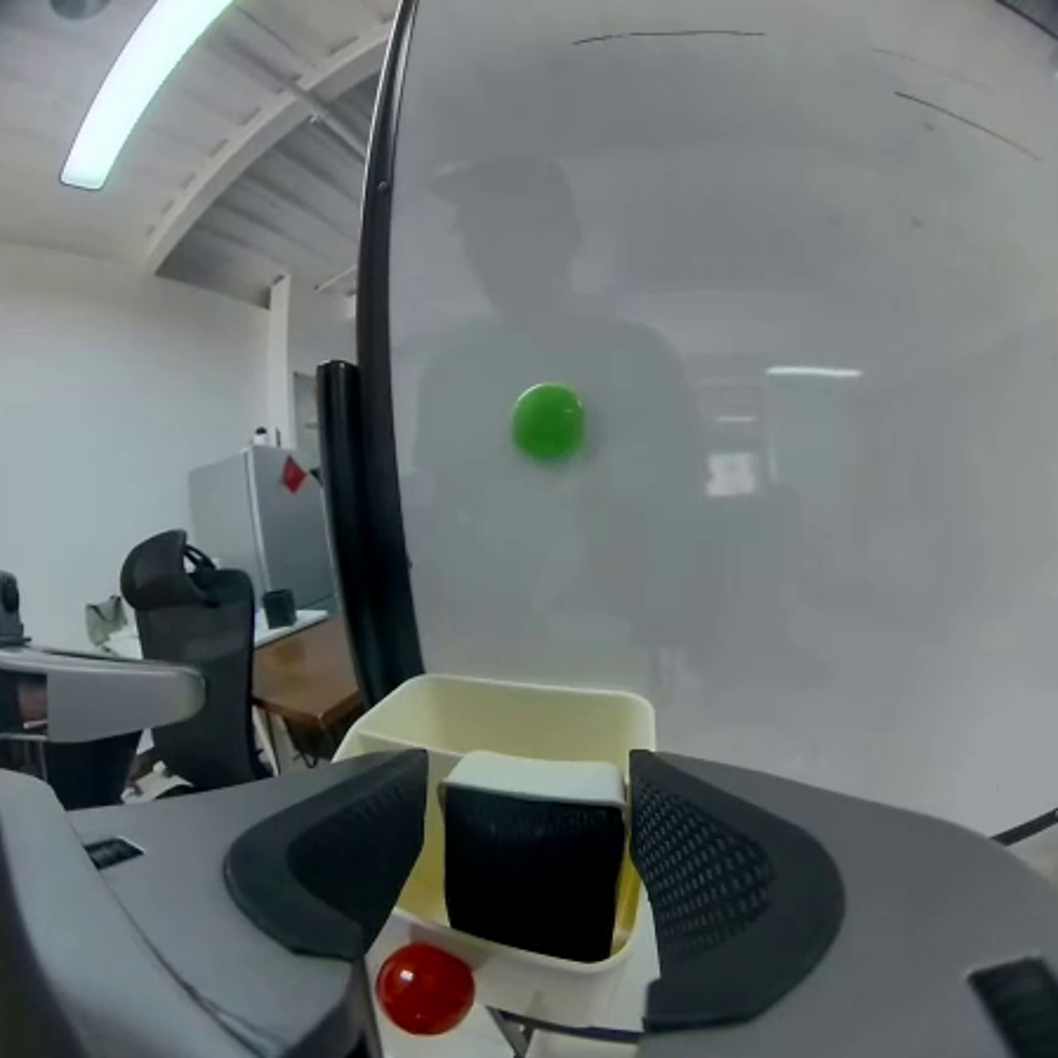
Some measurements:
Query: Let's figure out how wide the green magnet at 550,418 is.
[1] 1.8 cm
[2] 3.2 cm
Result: 2
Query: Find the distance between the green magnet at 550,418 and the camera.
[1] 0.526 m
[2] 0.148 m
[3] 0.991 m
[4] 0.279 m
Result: 2
